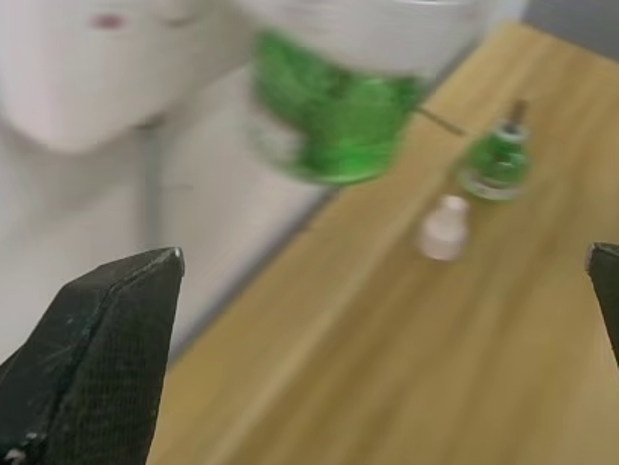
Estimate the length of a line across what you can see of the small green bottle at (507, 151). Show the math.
Real size ≈ 3.8 cm
Edge pixels: (478, 139), (529, 160)
Apparent size = √((529 − 478)² + (160 − 139)²) = 55 px
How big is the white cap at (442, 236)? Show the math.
Real size ≈ 4.2 cm
Edge pixels: (437, 260), (453, 196)
Apparent size = √((453 − 437)² + (260 − 196)²) = 66 px
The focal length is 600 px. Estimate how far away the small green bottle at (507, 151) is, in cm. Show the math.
Depth = focal length × real size ÷ apparent size = 600 × 3.8 ÷ 55 = 41.5 cm
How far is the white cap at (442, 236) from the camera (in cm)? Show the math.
Depth = focal length × real size ÷ apparent size = 600 × 4.2 ÷ 66 = 38.2 cm
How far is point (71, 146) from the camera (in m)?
0.150
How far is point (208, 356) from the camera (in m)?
0.314
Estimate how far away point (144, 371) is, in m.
0.082
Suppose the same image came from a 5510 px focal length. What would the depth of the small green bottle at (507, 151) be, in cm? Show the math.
Depth = focal length × real size ÷ apparent size = 5510 × 3.8 ÷ 55 = 380.7 cm
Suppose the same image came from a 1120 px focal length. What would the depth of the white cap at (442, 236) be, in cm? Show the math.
Depth = focal length × real size ÷ apparent size = 1120 × 4.2 ÷ 66 = 71.3 cm
